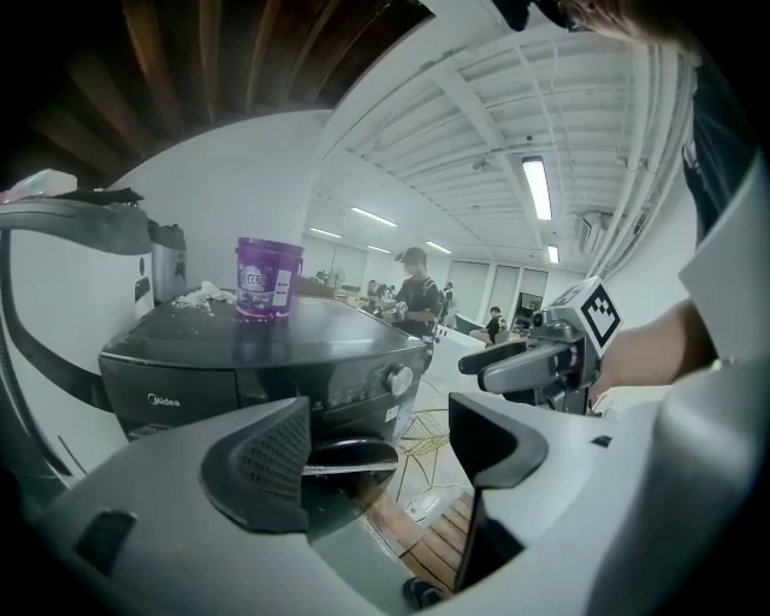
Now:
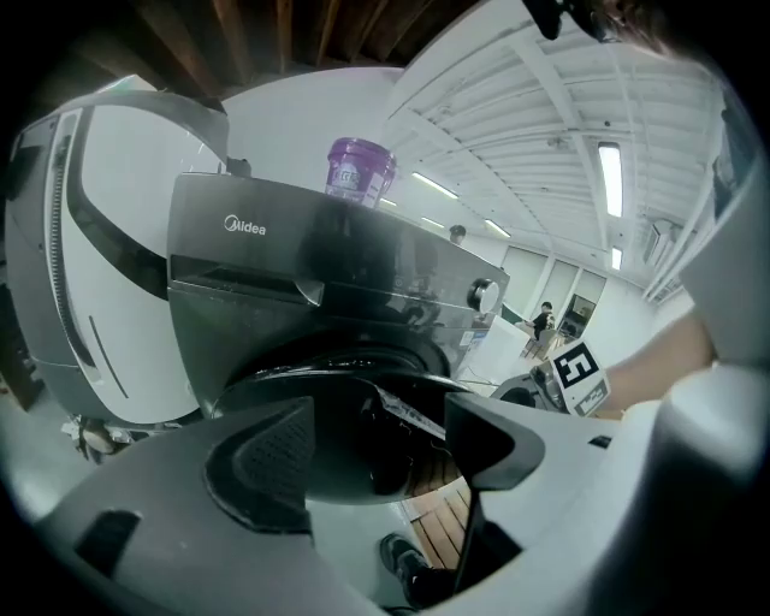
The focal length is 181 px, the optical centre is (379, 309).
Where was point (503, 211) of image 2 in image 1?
[441, 231]
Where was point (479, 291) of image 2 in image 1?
[391, 378]
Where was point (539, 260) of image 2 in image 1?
[482, 268]
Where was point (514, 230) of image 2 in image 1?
[454, 246]
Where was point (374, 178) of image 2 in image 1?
[280, 275]
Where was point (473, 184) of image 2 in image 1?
[410, 211]
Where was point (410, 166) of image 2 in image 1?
[349, 201]
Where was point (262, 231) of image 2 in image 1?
[177, 403]
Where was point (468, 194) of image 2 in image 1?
[407, 221]
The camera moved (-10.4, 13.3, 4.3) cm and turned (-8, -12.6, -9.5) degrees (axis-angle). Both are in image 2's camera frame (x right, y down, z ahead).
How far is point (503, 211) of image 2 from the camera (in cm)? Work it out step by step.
Match in image 1: (441, 231)
Lens distortion: too large to triangulate
Depth: about 338.4 cm
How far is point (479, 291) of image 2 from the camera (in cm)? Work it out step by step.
Match in image 1: (391, 378)
Lens distortion: too large to triangulate
Depth: about 30.7 cm
